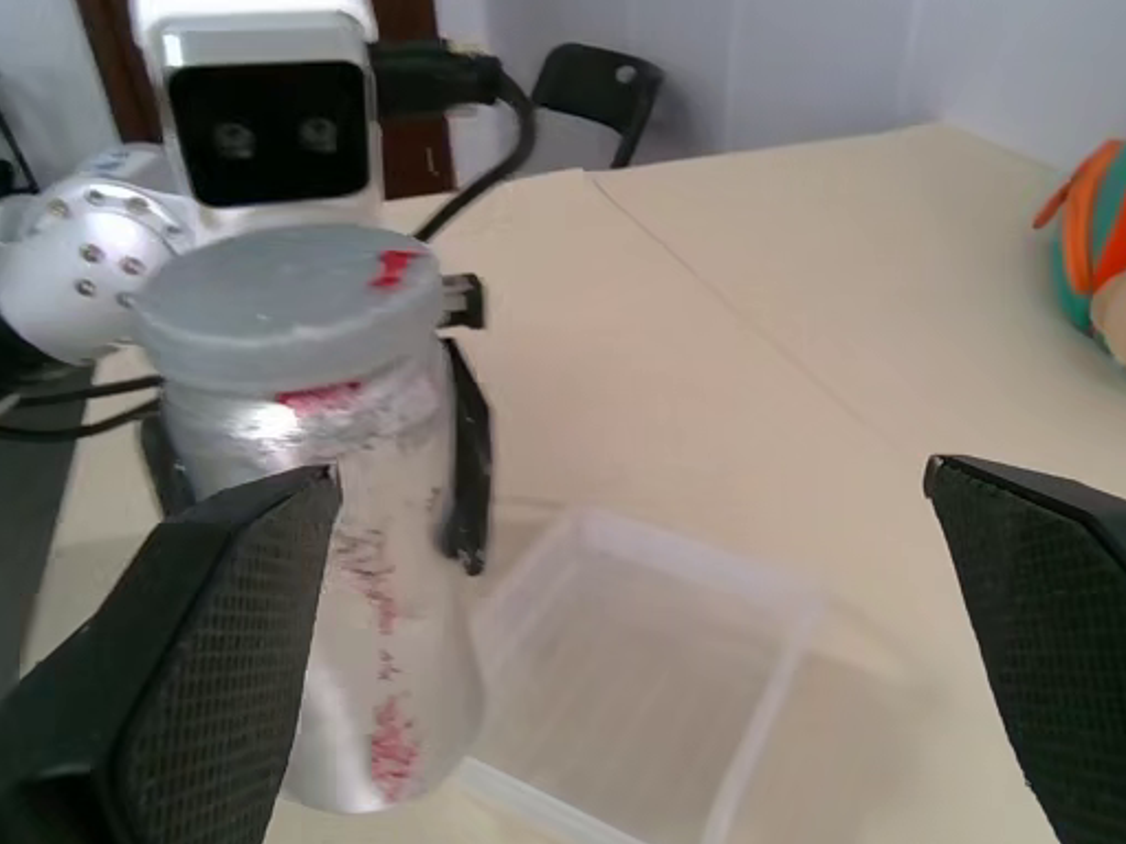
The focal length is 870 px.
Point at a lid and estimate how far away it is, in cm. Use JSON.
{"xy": [282, 308], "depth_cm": 14.7}
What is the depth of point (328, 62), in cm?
18.4
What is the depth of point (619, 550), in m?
0.369
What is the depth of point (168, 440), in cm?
16.1
